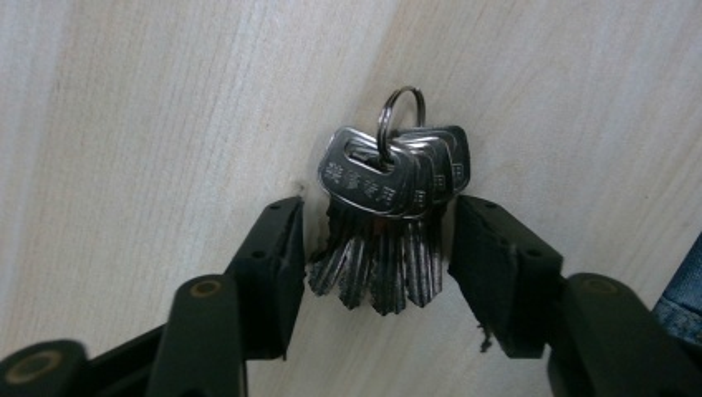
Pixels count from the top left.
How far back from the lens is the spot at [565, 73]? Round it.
About 10 cm
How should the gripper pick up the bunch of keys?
Close the fingers gently but firmly on both sides of the bunch so that no keys slip out, then lift slowly.
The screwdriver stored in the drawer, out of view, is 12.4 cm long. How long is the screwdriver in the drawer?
The screwdriver in the drawer is 12.4 cm long.
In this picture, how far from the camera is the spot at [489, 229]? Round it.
About 8 cm
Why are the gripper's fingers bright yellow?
The gripper's fingers aren't yellow; they are black.
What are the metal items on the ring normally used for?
Keys are normally used for opening and closing locks.
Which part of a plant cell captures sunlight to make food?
The chloroplast
